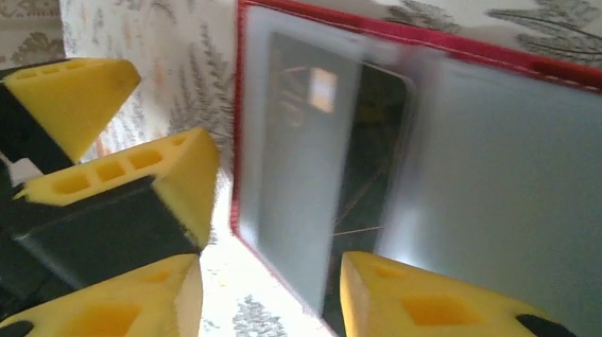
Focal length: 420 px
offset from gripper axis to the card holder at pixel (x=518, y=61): right by 5 centimetres, up by 5 centimetres
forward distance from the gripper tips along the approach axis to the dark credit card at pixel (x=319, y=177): 4 centimetres
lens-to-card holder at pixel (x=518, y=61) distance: 8 centimetres
